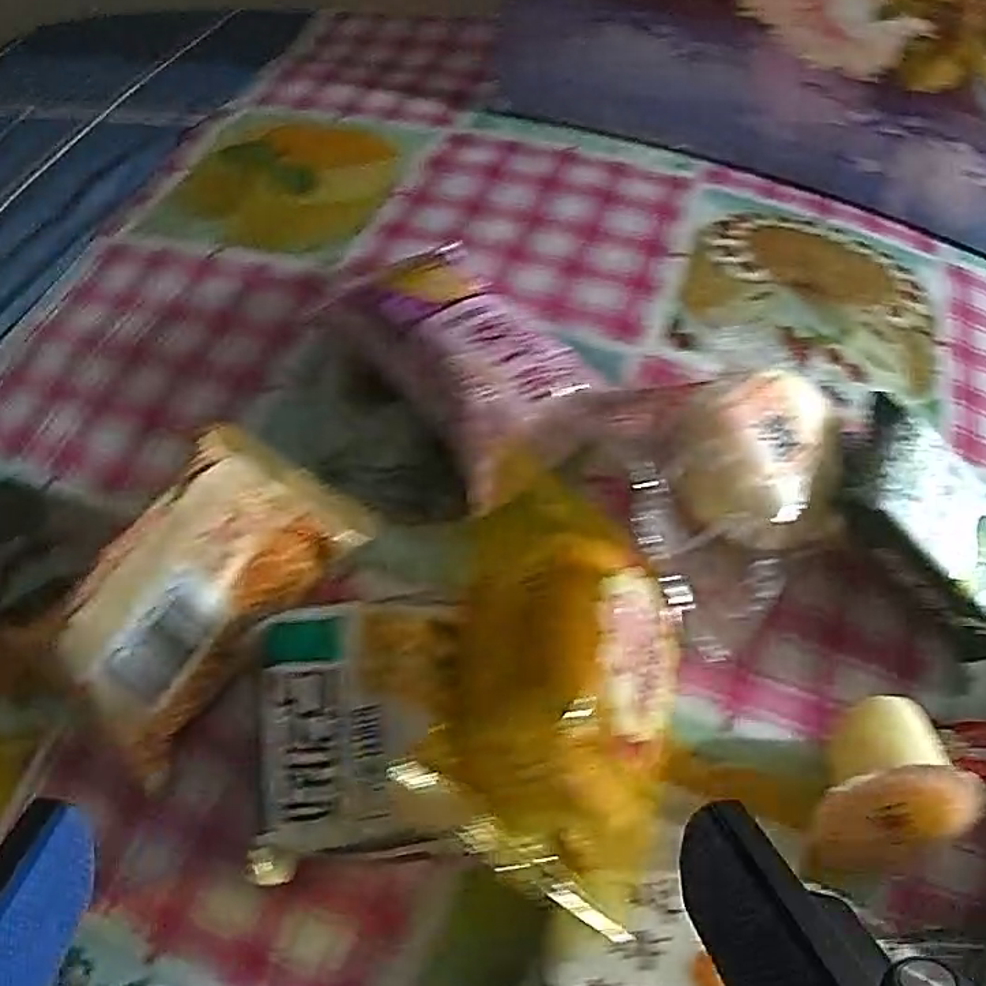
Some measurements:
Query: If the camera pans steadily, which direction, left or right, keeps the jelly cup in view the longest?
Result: right
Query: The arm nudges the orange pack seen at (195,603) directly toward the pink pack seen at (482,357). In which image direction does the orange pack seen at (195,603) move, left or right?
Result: right
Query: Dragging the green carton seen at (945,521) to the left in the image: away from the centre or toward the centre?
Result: toward the centre
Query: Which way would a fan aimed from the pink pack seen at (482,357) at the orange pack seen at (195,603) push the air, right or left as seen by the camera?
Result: left
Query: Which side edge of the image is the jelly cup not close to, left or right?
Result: left
